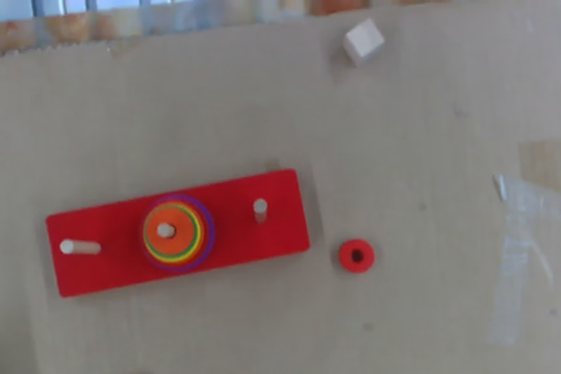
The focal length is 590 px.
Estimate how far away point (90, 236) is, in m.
0.41
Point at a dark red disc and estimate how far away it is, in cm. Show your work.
Position in the image: (358, 256)
Opposite edges: (339, 256), (373, 256)
Size in the image = 373 - 339 = 34 px
Real size ≈ 2.4 cm
Distance from the camera = focal length × real size / size in the image = 590 × 2.4 / 34 = 41.6 cm
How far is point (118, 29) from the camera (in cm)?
43.7
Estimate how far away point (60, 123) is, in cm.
43.0
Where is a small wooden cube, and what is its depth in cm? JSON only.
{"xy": [363, 38], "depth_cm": 40.8}
